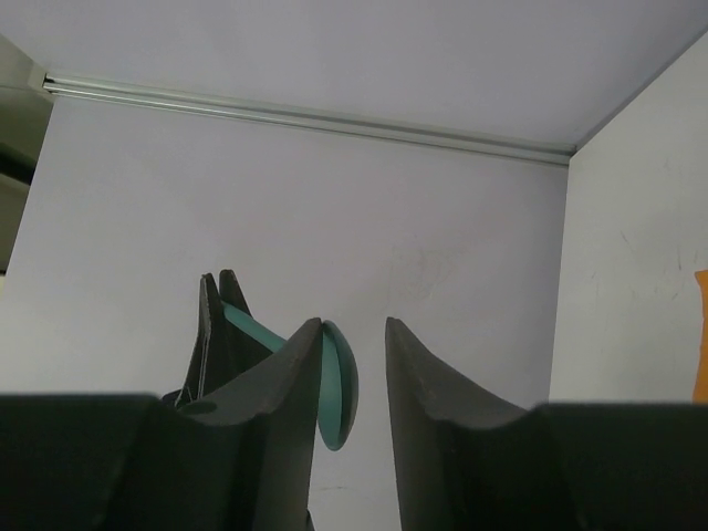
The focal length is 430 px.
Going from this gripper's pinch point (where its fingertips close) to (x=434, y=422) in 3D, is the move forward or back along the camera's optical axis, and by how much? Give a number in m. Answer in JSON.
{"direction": "back", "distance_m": 0.090}

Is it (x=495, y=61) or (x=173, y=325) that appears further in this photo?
(x=173, y=325)

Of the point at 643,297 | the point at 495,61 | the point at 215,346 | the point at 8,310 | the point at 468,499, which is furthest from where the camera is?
the point at 8,310

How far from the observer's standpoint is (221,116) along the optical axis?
0.76 m

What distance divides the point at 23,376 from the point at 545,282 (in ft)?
2.92

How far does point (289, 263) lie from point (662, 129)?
0.54m

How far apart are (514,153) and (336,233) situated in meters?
0.33

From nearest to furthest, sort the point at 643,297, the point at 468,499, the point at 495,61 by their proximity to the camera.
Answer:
the point at 468,499
the point at 643,297
the point at 495,61

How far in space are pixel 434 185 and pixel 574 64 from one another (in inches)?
11.02

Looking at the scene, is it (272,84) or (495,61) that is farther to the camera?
(272,84)

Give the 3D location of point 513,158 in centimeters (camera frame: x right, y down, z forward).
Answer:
(27.4, -19.4, 74.3)

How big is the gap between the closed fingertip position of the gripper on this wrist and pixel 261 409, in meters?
0.08

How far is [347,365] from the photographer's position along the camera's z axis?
0.13 meters

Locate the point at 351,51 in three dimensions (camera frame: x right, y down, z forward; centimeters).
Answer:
(-0.5, -29.2, 57.0)

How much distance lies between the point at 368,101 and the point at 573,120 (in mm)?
309

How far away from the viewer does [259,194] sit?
0.75 m

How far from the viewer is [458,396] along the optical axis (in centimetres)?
7.8

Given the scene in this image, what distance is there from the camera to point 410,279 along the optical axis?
724mm

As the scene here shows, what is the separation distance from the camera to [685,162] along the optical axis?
411 millimetres

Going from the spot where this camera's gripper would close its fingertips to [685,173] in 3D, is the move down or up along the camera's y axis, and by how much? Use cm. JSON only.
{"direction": "up", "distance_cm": 11.1}

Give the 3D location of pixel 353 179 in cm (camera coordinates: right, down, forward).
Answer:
(-0.3, -15.8, 74.8)

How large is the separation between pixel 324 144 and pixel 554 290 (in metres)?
0.46

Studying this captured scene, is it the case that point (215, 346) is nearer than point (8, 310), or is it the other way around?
point (215, 346)

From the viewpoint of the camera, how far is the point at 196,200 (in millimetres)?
751

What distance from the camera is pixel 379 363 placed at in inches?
27.86

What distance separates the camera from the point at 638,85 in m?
0.53

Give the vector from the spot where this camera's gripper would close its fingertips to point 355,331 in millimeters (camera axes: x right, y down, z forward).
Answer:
(2, 82, 566)
